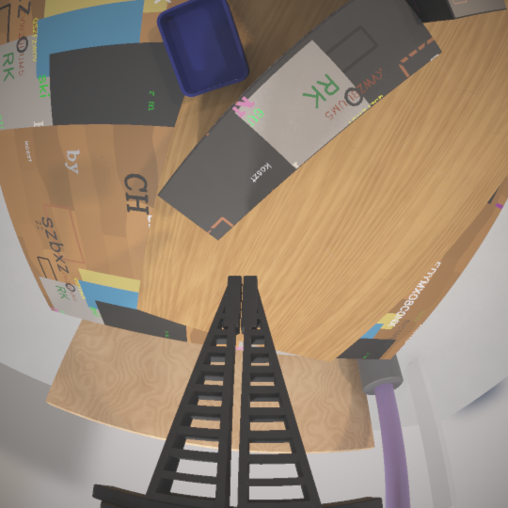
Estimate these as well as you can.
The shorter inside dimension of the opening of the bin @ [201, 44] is 5 cm.
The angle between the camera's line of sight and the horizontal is 51°.
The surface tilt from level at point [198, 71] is 0°.
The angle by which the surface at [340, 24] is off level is 0°.
